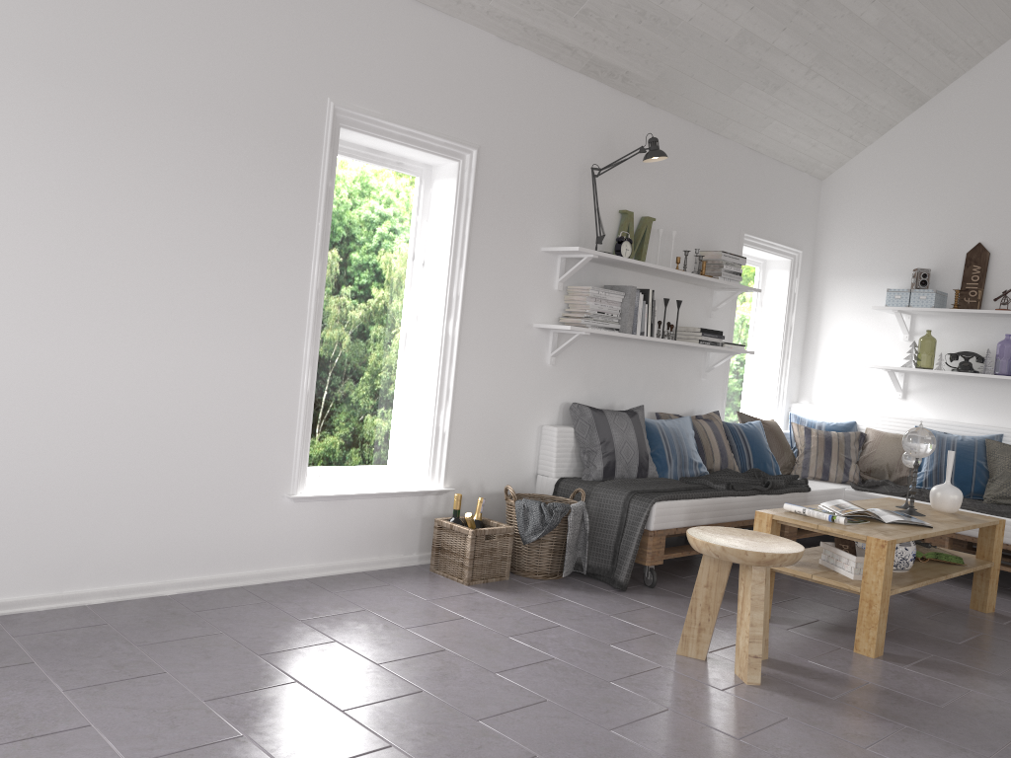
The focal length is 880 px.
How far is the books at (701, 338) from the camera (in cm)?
557.0
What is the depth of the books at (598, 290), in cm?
487.9
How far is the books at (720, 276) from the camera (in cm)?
567.8
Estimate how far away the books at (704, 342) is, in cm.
558.2
